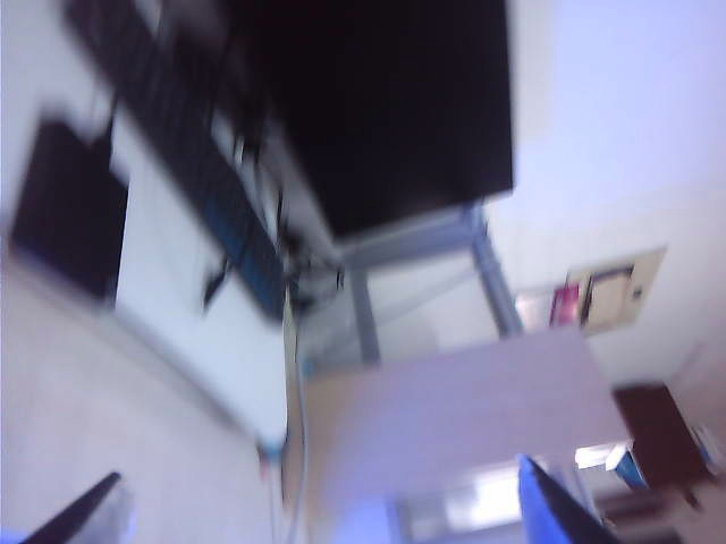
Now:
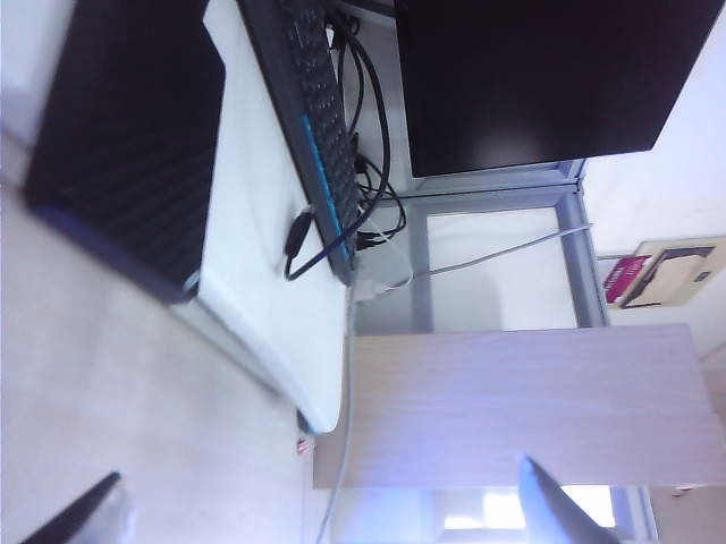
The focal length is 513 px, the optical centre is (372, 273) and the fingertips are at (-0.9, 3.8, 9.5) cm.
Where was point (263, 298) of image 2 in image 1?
[184, 323]
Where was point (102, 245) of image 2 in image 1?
[48, 267]
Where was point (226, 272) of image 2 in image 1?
[144, 300]
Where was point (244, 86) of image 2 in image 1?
[153, 188]
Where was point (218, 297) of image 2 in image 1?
[136, 316]
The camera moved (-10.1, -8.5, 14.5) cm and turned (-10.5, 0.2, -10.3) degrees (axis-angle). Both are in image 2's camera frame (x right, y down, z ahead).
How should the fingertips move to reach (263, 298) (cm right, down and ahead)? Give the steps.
Match in image 1: (184, 323)
Lens distortion: small
With the camera's turn undone = (184, 323) rotated by (10.5, -0.2, 10.3) degrees = (184, 194)
Disparity in y = 194 - 298 = -104 px
Pixels from centre = 194 - 273 = -79 px
Depth = (focal length * move down - pixels from centre * move ahead) / disparity = (513 * (-8.5) - (-79) * 14.5) / (-104) = (-4360.5 - (-1145.5)) / (-104) = -3215 / (-104) = 30.9 cm
Right of the camera = (x - centre x) * depth / focal length = (263 - 372) * 30.9 / 513 = -6.6 cm
Down from the camera = (y - centre y) * depth / focal length = (298 - 273) * 30.9 / 513 = 1.5 cm
Offset = (right, down, depth) - fingertips = (-6.6, 1.5, 30.9) - (-0.9, 3.8, 9.5) = (-5.7, -2.3, 21.4) cm
Is that point where the fingertips would close? no
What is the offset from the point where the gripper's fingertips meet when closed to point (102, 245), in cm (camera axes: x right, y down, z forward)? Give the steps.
Match in image 1: (48, 267)
Lens distortion: small
With the camera's turn undone = (48, 267) rotated by (10.5, -0.2, 10.3) degrees = (51, 111)
Disparity in y = 111 - 245 = -134 px
Pixels from centre = 111 - 273 = -162 px
Depth = (focal length * move down - pixels from centre * move ahead) / disparity = (513 * (-8.5) - (-162) * 14.5) / (-134) = (-4360.5 - (-2349)) / (-134) = -2011.5 / (-134) = 15.0 cm
Right of the camera = (x - centre x) * depth / focal length = (102 - 372) * 15.0 / 513 = -7.9 cm
Down from the camera = (y - centre y) * depth / focal length = (245 - 273) * 15.0 / 513 = -0.8 cm
Offset = (right, down, depth) - fingertips = (-7.9, -0.8, 15.0) - (-0.9, 3.8, 9.5) = (-7.0, -4.6, 5.5) cm
Is that point where the fingertips would close? no
